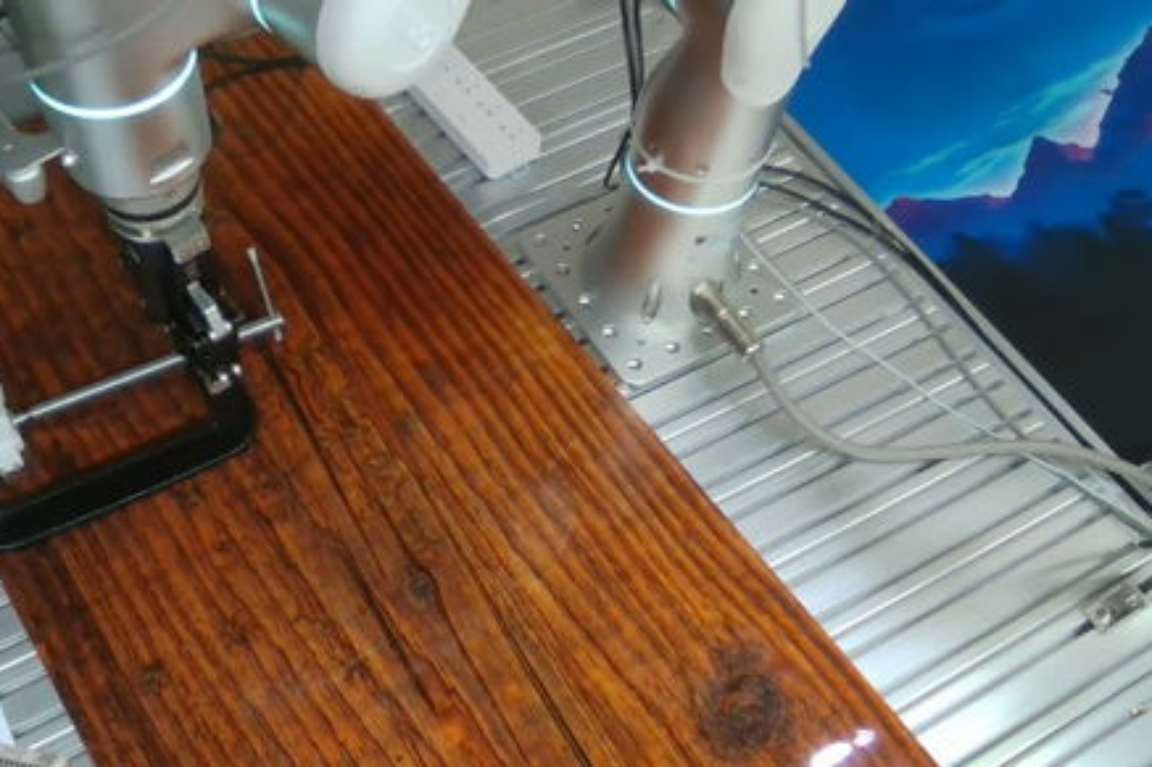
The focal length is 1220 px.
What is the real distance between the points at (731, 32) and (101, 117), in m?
0.49
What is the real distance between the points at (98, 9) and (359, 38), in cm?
14.0
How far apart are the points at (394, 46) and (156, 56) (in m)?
0.14
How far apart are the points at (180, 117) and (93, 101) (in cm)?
5.8
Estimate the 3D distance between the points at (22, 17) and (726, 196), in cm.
66.2
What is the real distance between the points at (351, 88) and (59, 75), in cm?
16.6
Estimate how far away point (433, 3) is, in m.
0.65
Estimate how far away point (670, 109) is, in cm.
103.0
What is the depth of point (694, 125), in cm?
102.4
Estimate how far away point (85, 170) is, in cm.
75.3
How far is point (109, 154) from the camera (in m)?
0.73
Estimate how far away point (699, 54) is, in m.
0.97
